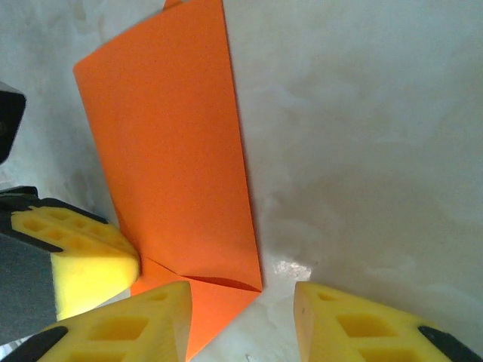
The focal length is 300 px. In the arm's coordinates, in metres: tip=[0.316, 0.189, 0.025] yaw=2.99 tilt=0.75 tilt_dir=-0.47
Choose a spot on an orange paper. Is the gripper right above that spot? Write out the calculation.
Orange paper: at (156, 87)
Spot straight below the gripper: (271, 277)
Error right in the picture ~ -0.056 m
Error up in the picture ~ 0.066 m
Picture right, in the arm's axes = (cos(yaw), sin(yaw)) = (cos(2.99), sin(2.99)) = (-0.989, 0.151)
Picture up, in the arm's axes = (-sin(yaw), cos(yaw)) = (-0.151, -0.989)
Move = error right * picture right + error up * picture up = -0.056 * (-0.989, 0.151) + 0.066 * (-0.151, -0.989) = (0.045, -0.074) m
Goal = tip + move = (0.316, 0.189) + (0.045, -0.074) = (0.361, 0.115) m
Distance to move = sqrt(0.045**2 + (-0.074)**2) = 0.087 m
Lined up (within 0.02 m)? 0.087 >= 0.02, so no
